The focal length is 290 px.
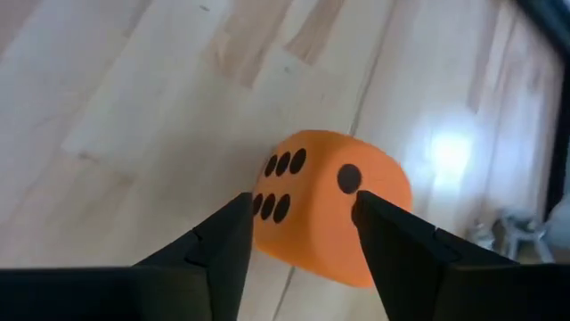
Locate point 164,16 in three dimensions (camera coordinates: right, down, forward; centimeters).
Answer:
(-8.3, -10.0, 20.0)

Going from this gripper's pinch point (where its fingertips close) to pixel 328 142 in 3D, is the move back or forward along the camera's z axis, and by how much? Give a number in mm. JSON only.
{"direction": "forward", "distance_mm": 55}

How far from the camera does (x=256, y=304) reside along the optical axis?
215 mm

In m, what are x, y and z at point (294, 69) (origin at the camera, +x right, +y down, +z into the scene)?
(0.009, -0.076, 0.244)

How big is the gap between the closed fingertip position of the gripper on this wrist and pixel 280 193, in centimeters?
6.7

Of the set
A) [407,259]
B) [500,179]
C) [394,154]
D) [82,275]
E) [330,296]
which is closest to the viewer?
[82,275]

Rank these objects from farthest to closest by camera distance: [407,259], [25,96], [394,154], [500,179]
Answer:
[500,179]
[394,154]
[25,96]
[407,259]

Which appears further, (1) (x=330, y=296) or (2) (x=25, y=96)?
(1) (x=330, y=296)

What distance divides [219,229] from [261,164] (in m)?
0.150

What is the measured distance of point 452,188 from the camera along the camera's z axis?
0.325 metres

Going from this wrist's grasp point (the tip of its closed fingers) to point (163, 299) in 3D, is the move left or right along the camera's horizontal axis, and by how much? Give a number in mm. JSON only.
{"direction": "left", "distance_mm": 28}

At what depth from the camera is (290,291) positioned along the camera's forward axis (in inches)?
8.99

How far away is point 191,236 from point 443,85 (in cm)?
34.8

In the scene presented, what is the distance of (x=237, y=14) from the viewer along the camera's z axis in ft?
0.737

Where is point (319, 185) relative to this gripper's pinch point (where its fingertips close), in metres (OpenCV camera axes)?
(0.008, -0.006, 0.044)

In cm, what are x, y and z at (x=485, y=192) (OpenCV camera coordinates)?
(24.8, 3.9, 35.2)

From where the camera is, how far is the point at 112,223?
0.178 metres

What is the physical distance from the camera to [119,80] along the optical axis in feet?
0.607

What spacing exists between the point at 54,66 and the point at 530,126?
0.548 meters

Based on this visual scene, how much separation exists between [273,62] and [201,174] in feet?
0.349

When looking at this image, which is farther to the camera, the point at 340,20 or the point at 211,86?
the point at 340,20

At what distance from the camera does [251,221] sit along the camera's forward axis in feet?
0.324

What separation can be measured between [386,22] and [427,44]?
0.063 meters

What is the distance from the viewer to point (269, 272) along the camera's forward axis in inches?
8.72

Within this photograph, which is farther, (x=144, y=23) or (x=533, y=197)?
(x=533, y=197)

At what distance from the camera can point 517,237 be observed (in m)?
0.328

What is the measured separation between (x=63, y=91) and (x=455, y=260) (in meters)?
0.210
